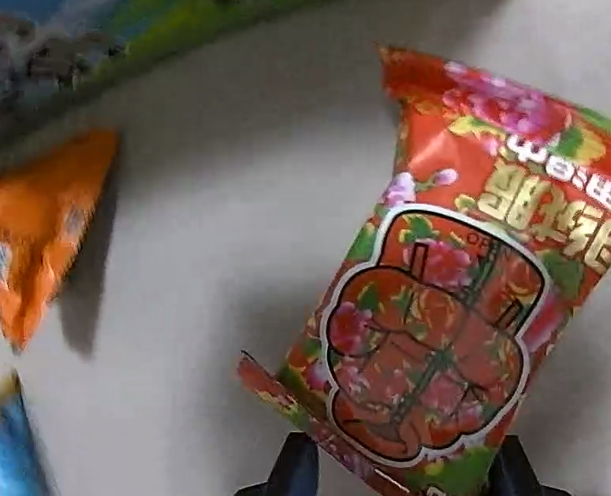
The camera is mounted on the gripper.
true distance point 110,205 to point 361,493: 11.3 centimetres
point 126,151–point 581,331 distance: 13.4 centimetres
point 458,87 depth value: 9.9 centimetres
